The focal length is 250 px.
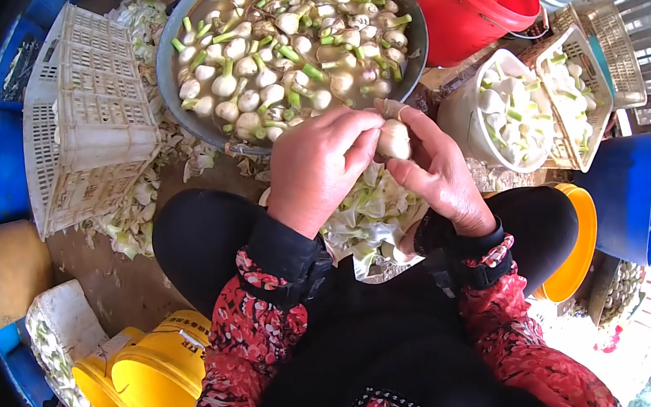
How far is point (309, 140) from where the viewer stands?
19.8 cm

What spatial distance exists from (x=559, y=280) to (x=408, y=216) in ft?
1.522

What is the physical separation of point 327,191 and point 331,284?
206mm

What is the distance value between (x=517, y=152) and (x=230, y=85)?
0.622m

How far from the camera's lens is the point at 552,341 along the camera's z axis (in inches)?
30.54

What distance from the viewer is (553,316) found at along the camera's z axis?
2.471 feet

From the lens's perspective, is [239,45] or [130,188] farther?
[130,188]

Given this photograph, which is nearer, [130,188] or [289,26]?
[289,26]

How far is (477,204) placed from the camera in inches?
8.87

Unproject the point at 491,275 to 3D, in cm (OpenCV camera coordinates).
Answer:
(18.4, 8.2, 23.0)

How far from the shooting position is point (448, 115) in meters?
0.569

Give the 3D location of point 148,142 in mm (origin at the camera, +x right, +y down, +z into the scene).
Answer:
(-406, -135, 457)

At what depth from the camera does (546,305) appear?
0.758m

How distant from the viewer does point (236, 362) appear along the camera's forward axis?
0.723 feet

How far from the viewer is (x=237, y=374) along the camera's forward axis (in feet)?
0.689

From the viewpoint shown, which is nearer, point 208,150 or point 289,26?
point 289,26

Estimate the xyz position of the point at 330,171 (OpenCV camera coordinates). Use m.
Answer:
(0.004, -0.026, 0.205)

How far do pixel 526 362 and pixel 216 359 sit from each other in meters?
0.308

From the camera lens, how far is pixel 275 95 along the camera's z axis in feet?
1.544

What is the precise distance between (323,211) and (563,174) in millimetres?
1106

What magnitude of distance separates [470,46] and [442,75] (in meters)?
0.172
